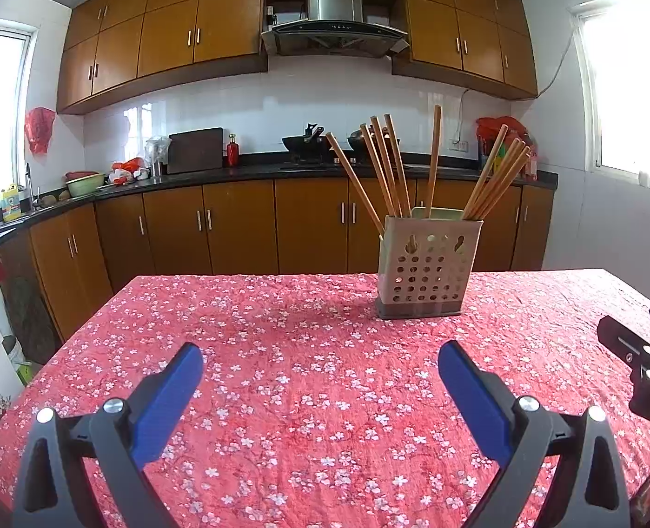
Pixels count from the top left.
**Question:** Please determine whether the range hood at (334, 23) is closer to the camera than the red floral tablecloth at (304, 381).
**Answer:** No.

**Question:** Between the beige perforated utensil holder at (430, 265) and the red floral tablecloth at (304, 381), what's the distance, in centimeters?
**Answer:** 21.2

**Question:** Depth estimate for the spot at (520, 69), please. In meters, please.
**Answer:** 1.368

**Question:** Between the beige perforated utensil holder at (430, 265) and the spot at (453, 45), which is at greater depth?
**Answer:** spot at (453, 45)

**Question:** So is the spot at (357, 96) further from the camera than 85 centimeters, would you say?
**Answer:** Yes.

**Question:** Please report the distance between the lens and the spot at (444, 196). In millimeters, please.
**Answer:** 1486

